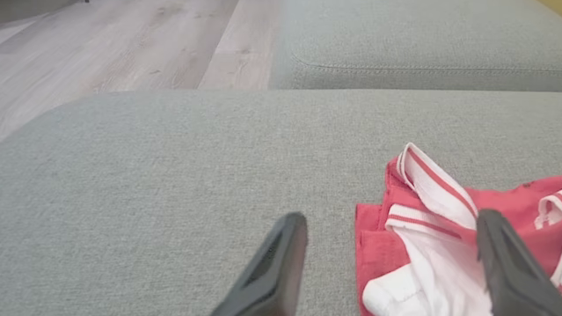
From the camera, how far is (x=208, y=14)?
196.0 cm

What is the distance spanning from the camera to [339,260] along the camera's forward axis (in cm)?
23.8

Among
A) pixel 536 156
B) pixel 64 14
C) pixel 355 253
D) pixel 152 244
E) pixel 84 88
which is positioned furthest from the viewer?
pixel 64 14

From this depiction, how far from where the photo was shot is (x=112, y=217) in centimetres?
29.5

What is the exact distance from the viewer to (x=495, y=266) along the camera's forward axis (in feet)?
0.263

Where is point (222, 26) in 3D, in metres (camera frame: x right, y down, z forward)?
(-0.216, -0.515, 1.833)

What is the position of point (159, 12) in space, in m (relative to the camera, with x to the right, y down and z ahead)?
(-0.490, -0.606, 2.007)

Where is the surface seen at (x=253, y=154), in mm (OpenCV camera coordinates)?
(-19, -2, 340)

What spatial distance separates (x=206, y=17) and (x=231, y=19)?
0.379 feet

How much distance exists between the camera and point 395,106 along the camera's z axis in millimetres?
403

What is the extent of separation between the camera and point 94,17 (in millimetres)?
1956

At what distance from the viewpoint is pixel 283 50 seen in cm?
68.0

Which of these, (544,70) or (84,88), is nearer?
(544,70)

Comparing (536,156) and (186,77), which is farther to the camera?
(186,77)

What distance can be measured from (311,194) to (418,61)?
385mm

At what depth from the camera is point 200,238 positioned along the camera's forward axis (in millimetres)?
267

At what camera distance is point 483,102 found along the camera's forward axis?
15.77 inches

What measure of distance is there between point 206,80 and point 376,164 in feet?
3.743

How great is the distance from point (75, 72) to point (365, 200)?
1.398 m

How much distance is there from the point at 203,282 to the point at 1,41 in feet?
5.924

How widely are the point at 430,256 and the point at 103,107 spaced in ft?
1.174

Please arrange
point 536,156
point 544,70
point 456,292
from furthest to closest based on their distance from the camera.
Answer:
point 544,70
point 536,156
point 456,292

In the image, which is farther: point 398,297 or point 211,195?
point 211,195
